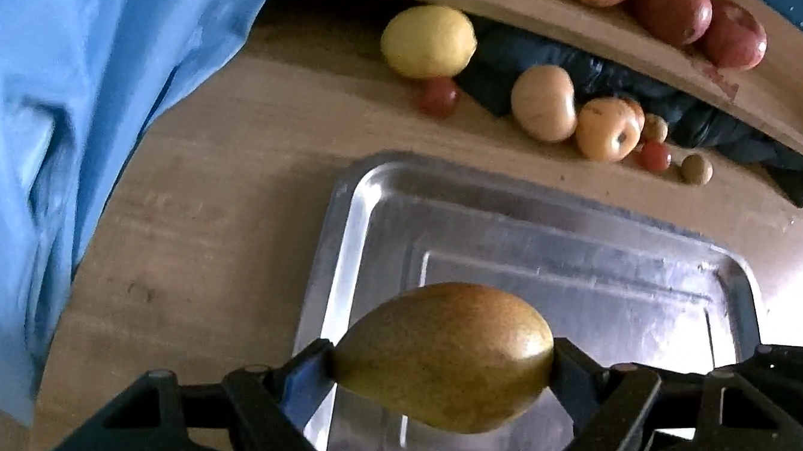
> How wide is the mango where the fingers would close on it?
About 62 mm, judging by the image.
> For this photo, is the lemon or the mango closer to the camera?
The mango.
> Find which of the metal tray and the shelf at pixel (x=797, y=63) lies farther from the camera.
The shelf.
